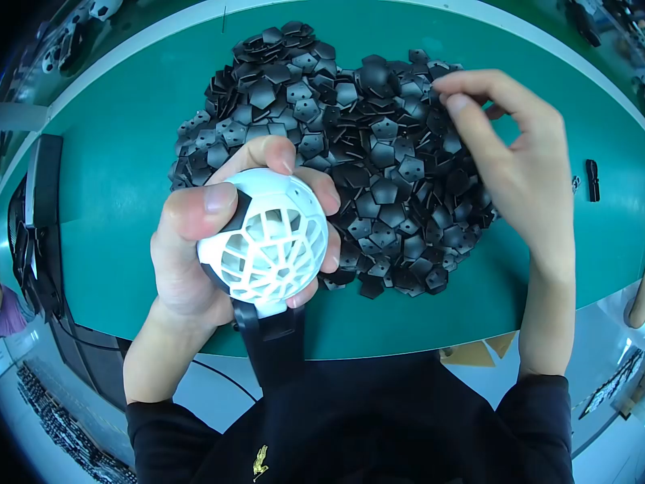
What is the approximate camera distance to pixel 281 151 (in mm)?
101

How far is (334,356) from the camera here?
0.698ft

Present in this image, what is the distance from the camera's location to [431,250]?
0.579 feet

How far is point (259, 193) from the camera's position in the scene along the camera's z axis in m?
0.09

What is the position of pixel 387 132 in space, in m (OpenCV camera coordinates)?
(0.045, -0.079, 0.162)

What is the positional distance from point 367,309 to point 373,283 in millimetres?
24

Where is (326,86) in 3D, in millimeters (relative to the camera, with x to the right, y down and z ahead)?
(0, -114, 156)

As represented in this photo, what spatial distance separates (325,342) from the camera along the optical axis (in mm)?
210

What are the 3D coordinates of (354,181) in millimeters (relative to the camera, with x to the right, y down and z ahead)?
(22, -42, 169)

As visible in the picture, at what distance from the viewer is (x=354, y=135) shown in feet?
0.53

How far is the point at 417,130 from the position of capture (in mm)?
162

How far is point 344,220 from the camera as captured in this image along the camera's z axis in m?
0.17

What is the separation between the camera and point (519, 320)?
194 mm
